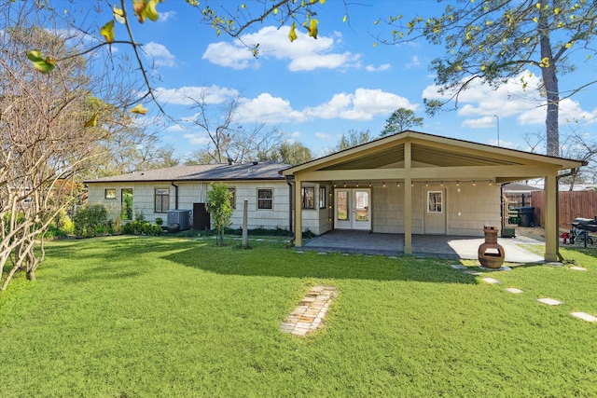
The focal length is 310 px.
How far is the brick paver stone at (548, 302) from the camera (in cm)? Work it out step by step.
Opposite edges: (537, 299), (561, 304)
Physical size ≈ 37.0 cm
Apparent size = √((561 − 537)² + (304 − 299)²) = 25 px
Distance from the camera = focal length × physical size / apparent size = 310 × 37.0 / 25 = 458.8 cm
